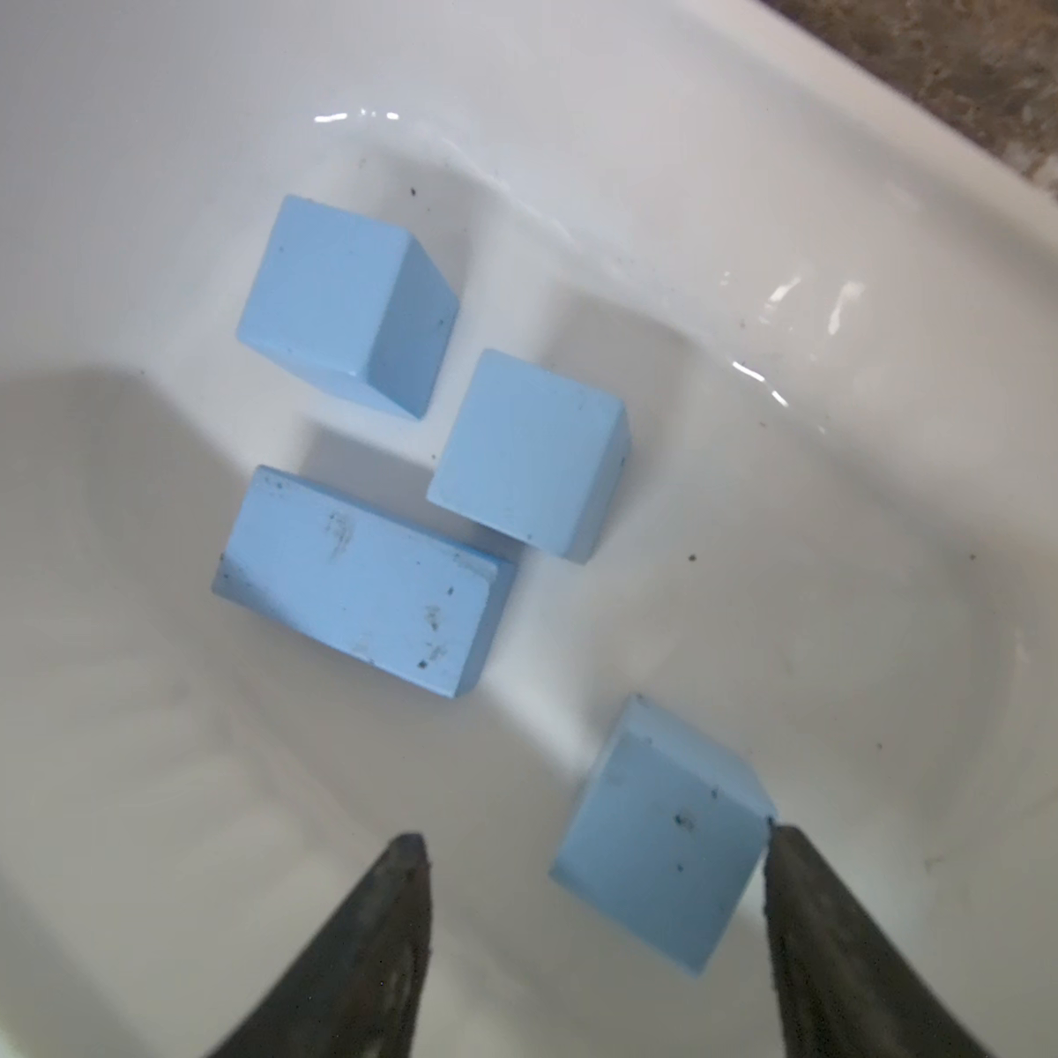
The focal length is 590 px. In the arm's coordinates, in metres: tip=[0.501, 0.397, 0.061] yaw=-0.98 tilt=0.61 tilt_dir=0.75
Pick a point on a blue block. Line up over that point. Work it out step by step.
Blue block: at (390, 592)
Where the gripper would land: (604, 838)
Error right in the picture ≈ -0.048 m
Error up in the picture ≈ 0.041 m
Picture right, in the arm's axes = (cos(yaw), sin(yaw)) = (cos(-0.98), sin(-0.98)) = (0.557, -0.830)
Picture up, in the arm's axes = (-sin(yaw), cos(yaw)) = (0.830, 0.557)
Move = error right × picture right + error up × picture up = -0.048 × (0.557, -0.830) + 0.041 × (0.830, 0.557) = (0.007, 0.063) m
New position = tip + move = (0.501, 0.397) + (0.007, 0.063) = (0.508, 0.460) m
Distance to move = √(0.007² + 0.063²) = 0.063 m
Already lined up (within 0.02 m)? 0.063 ≥ 0.02, so no
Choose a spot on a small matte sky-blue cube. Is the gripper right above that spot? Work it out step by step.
Small matte sky-blue cube: at (666, 839)
Where the gripper would land: (604, 838)
Error right in the picture ≈ 0.011 m
Error up in the picture ≈ 0.001 m
Picture right, in the arm's axes = (cos(yaw), sin(yaw)) = (cos(-0.98), sin(-0.98)) = (0.557, -0.830)
Picture up, in the arm's axes = (-sin(yaw), cos(yaw)) = (0.830, 0.557)
Move = error right × picture right + error up × picture up = 0.011 × (0.557, -0.830) + 0.001 × (0.830, 0.557) = (0.007, -0.009) m
New position = tip + move = (0.501, 0.397) + (0.007, -0.009) = (0.508, 0.388) m
Distance to move = √(0.007² + (-0.009)²) = 0.011 m
Lined up (within 0.02 m)? 0.011 < 0.02, so yes
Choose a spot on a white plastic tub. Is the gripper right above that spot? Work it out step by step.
White plastic tub: at (84, 787)
Where the gripper would land: (604, 838)
Error right in the picture ≈ -0.090 m
Error up in the picture ≈ 0.009 m
Picture right, in the arm's axes = (cos(yaw), sin(yaw)) = (cos(-0.98), sin(-0.98)) = (0.557, -0.830)
Picture up, in the arm's axes = (-sin(yaw), cos(yaw)) = (0.830, 0.557)
Move = error right × picture right + error up × picture up = -0.090 × (0.557, -0.830) + 0.009 × (0.830, 0.557) = (-0.043, 0.080) m
New position = tip + move = (0.501, 0.397) + (-0.043, 0.080) = (0.458, 0.477) m
Distance to move = √((-0.043)² + 0.080²) = 0.091 m
Lined up (within 0.02 m)? 0.091 ≥ 0.02, so no
